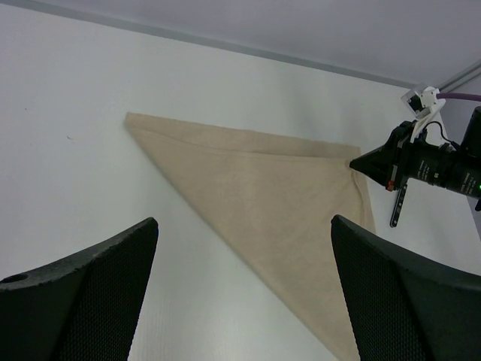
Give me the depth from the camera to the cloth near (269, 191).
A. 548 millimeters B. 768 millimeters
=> A
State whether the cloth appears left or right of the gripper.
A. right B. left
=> A
